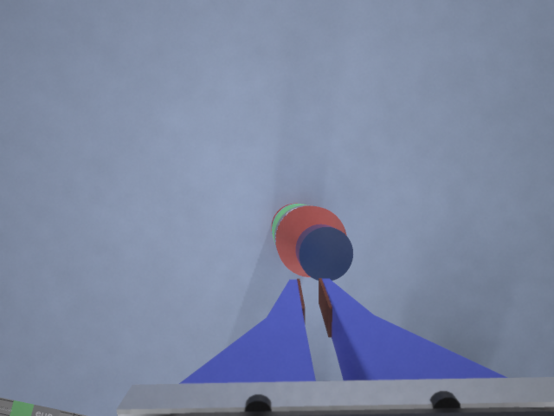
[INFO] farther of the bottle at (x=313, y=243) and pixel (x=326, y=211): pixel (x=326, y=211)
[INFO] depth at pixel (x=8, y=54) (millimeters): 223
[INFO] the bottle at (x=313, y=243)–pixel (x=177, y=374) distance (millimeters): 225
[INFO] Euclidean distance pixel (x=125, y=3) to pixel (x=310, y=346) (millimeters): 382
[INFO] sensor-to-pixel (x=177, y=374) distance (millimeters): 247
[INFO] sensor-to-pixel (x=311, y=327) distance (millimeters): 254
